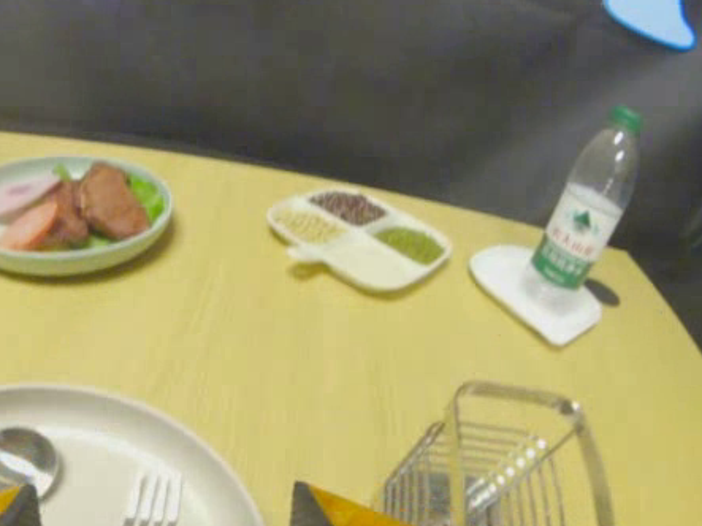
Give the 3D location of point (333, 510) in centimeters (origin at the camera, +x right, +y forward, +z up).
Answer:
(0.0, 12.4, -7.5)

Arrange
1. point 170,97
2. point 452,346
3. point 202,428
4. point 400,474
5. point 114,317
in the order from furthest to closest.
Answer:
point 170,97 > point 452,346 > point 114,317 > point 202,428 > point 400,474

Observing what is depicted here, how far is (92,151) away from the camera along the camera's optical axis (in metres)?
0.60

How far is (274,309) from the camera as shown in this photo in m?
0.40

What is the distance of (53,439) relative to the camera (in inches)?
8.96

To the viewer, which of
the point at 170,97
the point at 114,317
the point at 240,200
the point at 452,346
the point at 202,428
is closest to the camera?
the point at 202,428

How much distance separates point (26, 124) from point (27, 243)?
441 millimetres

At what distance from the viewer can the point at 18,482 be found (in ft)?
0.64

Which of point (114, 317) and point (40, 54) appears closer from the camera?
point (114, 317)

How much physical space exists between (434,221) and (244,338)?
339 mm

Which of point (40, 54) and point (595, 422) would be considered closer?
point (595, 422)

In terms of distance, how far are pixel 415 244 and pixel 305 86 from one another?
0.30m

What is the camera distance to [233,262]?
440mm

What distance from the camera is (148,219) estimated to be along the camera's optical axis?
0.43 m

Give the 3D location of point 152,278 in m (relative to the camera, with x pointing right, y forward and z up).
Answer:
(-0.156, 0.390, -0.013)

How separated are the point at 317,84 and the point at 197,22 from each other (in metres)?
0.18

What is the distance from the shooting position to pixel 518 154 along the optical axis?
0.70 metres

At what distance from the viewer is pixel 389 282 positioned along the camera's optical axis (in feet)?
1.48

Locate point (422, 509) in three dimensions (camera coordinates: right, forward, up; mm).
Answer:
(42, 219, -129)

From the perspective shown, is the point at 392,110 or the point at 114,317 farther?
the point at 392,110

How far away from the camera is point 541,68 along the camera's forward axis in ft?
2.07

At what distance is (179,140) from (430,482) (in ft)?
2.04

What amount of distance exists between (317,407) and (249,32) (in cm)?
53.4
